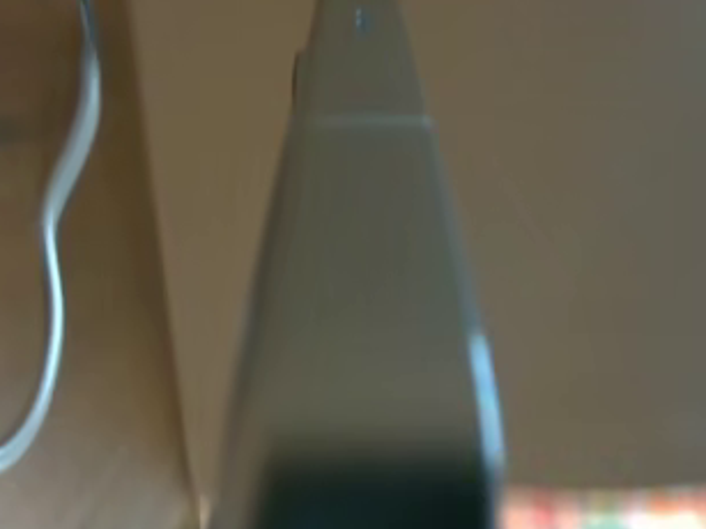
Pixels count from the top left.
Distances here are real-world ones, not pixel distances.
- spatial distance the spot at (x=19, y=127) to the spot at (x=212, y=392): 44 cm
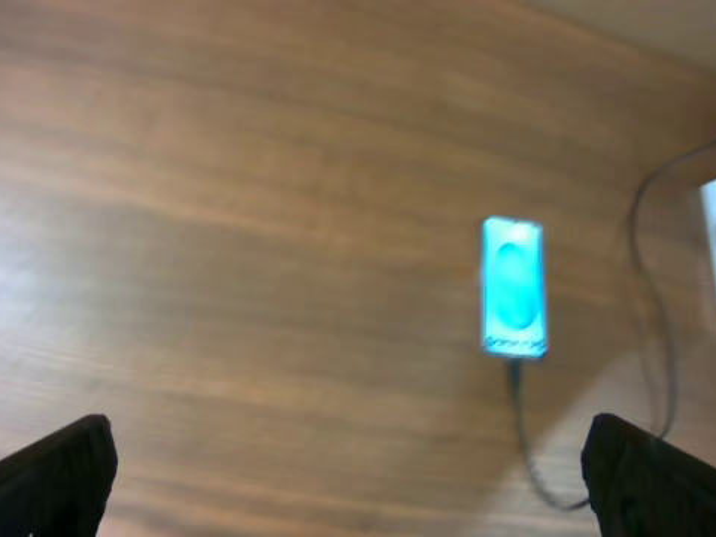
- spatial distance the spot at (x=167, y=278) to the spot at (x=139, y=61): 22 cm
